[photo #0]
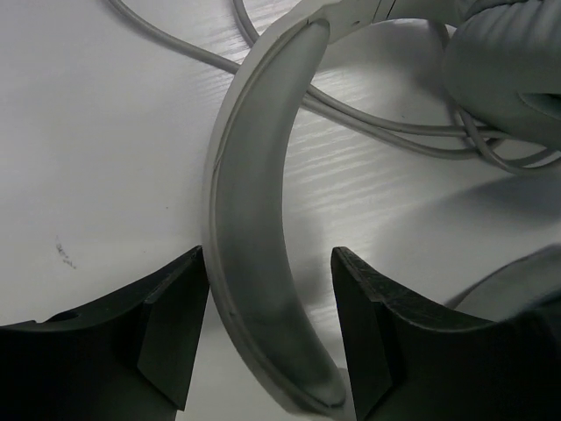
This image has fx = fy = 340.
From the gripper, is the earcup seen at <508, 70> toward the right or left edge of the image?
right

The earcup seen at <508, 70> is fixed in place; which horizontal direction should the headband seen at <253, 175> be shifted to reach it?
right

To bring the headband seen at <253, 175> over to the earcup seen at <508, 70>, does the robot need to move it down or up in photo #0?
up

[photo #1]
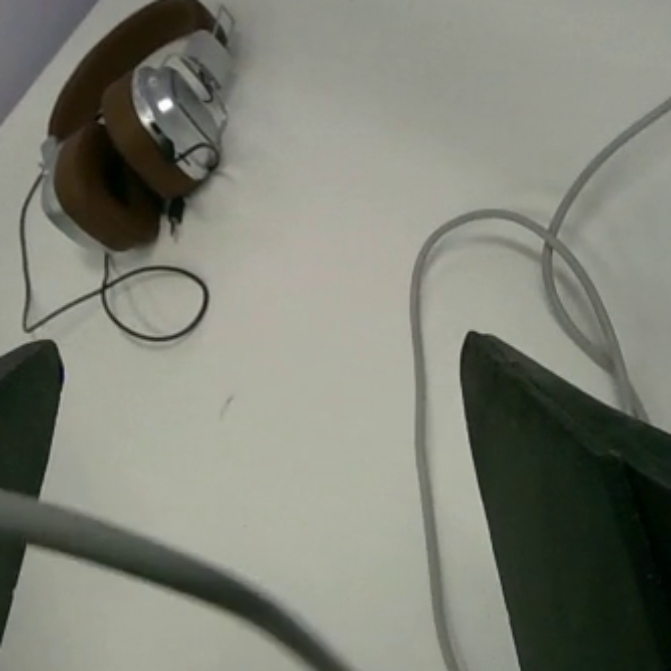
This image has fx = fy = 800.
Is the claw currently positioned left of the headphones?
no

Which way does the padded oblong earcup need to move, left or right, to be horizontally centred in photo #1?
right

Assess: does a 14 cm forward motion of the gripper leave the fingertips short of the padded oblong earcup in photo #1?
yes

